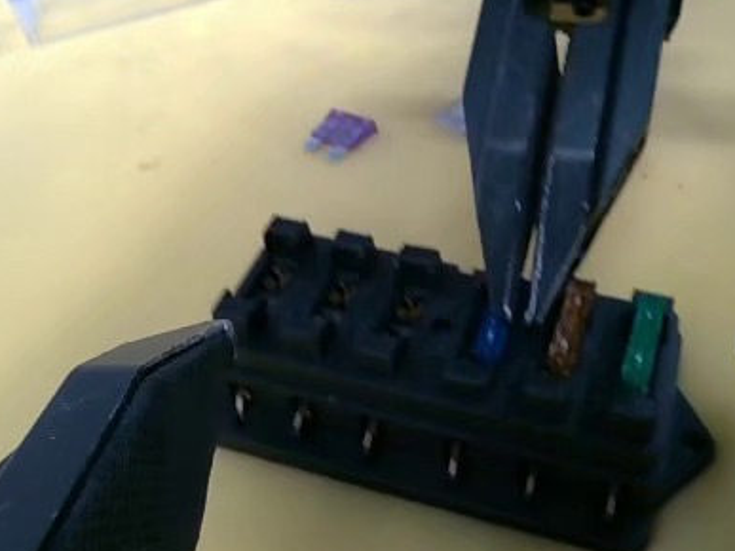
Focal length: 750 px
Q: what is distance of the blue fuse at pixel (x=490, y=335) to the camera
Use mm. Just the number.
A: 137
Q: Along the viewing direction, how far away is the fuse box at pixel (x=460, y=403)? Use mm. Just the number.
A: 133
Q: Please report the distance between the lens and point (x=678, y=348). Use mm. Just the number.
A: 135
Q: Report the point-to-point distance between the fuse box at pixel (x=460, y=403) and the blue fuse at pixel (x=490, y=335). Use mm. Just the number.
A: 14
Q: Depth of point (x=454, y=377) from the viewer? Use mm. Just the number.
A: 133
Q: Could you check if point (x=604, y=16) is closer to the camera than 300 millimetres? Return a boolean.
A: True
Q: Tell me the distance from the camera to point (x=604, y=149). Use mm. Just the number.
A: 127
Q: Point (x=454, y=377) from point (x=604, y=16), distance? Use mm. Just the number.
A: 69
